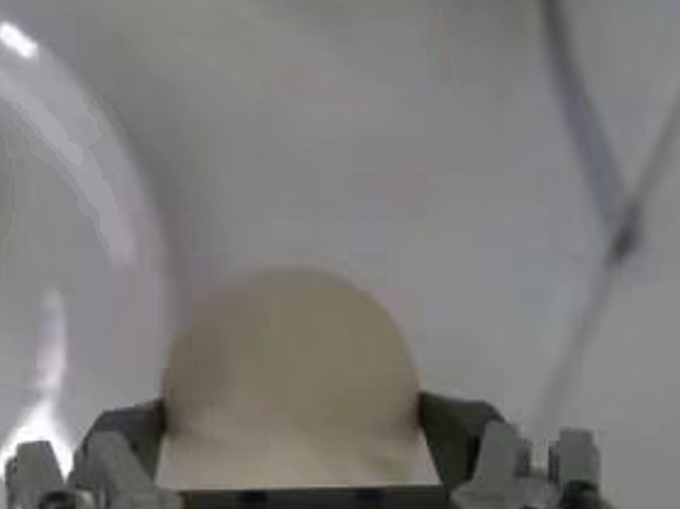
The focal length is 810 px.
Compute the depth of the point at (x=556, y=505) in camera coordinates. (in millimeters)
157 mm
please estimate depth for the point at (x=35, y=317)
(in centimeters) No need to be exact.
37 cm
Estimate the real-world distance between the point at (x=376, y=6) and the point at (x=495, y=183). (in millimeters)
120 mm
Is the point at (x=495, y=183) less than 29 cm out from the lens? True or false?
False
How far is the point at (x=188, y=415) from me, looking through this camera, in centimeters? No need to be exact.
23 cm
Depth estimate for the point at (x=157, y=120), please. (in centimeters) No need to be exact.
39 cm
